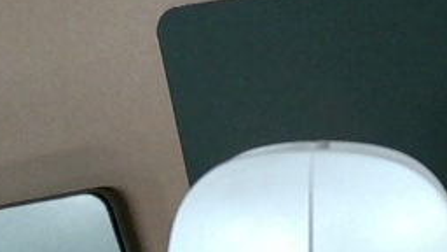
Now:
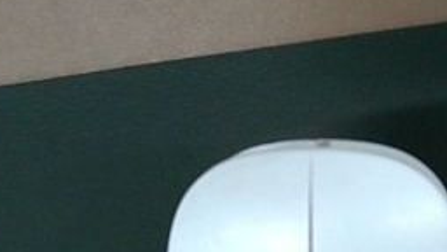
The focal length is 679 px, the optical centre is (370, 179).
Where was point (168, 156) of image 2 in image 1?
[299, 53]
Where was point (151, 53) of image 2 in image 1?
out of view
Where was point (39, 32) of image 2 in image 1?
out of view
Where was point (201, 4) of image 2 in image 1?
out of view
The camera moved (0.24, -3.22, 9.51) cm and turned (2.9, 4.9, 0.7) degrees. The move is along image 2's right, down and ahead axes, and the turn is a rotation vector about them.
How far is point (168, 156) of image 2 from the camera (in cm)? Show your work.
Same point in image 1: (299, 53)
Lens distortion: small
Corrected for the turn = (299, 53) rotated by (-2.9, -4.9, -0.7) degrees = (239, 88)
Disparity in x = 239 - 168 = 71 px
Pixels from centre = 239 - 370 = -131 px
Depth = (focal length * move right - pixels from centre * move ahead) / disparity = (679 * 0.24 - (-131) * 9.51) / 71 = (162.96 - (-1245.81)) / 71 = 1408.77 / 71 = 19.8 cm
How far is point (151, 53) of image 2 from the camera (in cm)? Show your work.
Same point in image 1: out of view, so can't triangulate
Depth ~ 19.1 cm
